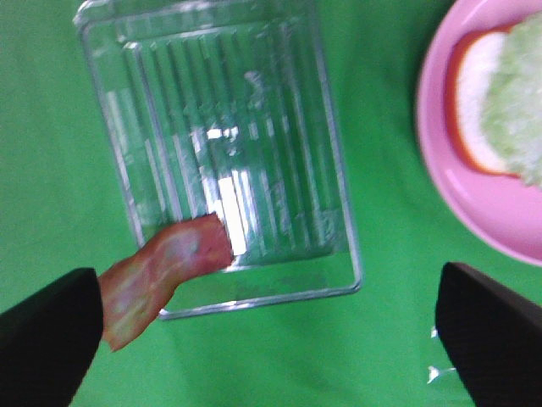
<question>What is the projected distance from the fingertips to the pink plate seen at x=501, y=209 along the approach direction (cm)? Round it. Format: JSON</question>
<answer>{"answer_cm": 16}</answer>
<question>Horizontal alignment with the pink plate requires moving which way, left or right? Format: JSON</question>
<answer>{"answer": "right"}</answer>
